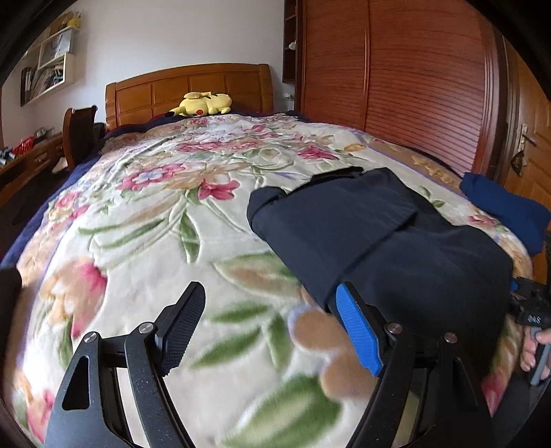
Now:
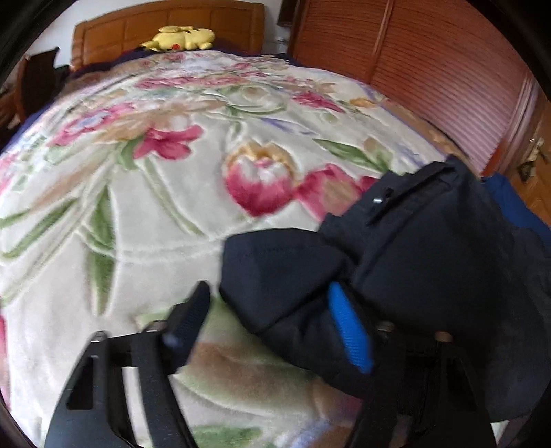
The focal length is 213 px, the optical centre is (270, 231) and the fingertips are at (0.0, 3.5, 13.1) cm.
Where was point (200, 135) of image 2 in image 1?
[237, 186]
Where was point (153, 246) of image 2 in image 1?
[219, 237]
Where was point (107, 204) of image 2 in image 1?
[188, 220]
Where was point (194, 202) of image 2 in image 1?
[239, 219]
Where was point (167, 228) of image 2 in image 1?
[227, 229]
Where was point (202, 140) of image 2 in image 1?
[239, 188]
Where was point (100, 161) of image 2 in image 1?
[175, 200]
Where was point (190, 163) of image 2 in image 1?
[234, 201]
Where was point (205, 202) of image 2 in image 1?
[246, 218]
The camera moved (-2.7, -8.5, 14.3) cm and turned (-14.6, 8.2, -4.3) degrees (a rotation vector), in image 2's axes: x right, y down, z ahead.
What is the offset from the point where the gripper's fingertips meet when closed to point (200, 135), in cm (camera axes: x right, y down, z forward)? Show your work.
In image 1: (237, 186)
Lens distortion: too large to triangulate
Depth by eye ≈ 24.8 cm
Right of the camera ≈ -9.2 cm
Down from the camera ≈ -12.6 cm
From the fingertips = (right, down, depth) - fingertips = (-9.2, -12.6, 24.8) - (0.0, 3.5, 13.1) = (-9.2, -16.1, 11.7) cm
If I closed now, would that point be between the fingertips? no
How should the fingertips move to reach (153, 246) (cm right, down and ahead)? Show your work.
In image 1: (219, 237)
Lens distortion: significant, but it mostly cancels in the depth
With the camera's turn undone = (219, 237) rotated by (14.6, -8.2, 4.3) degrees = (185, 175)
Parallax in y = 175 - 246 = -71 px
Pixels from centre = 175 - 231 = -56 px
Depth = (focal length · move down - pixels from centre · move ahead) / parallax = (213 · (-8.5) - (-56) · 14.3) / (-71) = (-1810.5 - (-800.8)) / (-71) = -1009.7 / (-71) = 14.2 cm
Right of the camera ≈ -8.7 cm
Down from the camera ≈ 1.1 cm
From the fingertips = (right, down, depth) - fingertips = (-8.7, 1.1, 14.2) - (0.0, 3.5, 13.1) = (-8.7, -2.4, 1.1) cm
If I closed now, would that point be between the fingertips? no
